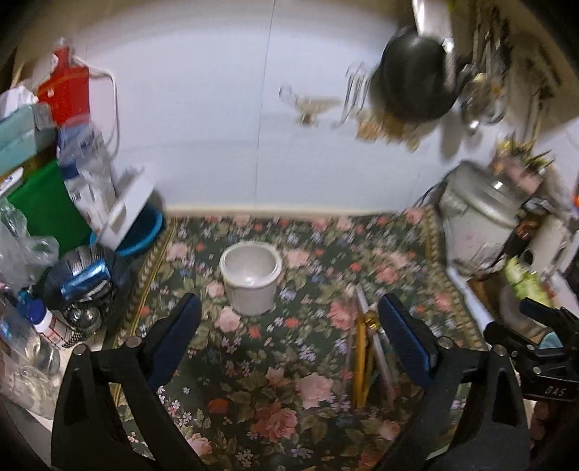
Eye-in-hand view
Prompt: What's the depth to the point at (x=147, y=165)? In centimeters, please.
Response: 42.4

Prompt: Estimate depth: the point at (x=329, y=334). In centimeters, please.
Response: 33.8

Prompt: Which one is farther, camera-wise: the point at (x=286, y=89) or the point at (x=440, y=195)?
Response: point at (x=440, y=195)

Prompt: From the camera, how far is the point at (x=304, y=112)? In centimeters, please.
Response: 41.5

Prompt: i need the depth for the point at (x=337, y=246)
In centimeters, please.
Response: 52.4

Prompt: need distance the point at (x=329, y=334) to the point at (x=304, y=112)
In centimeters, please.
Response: 42.5

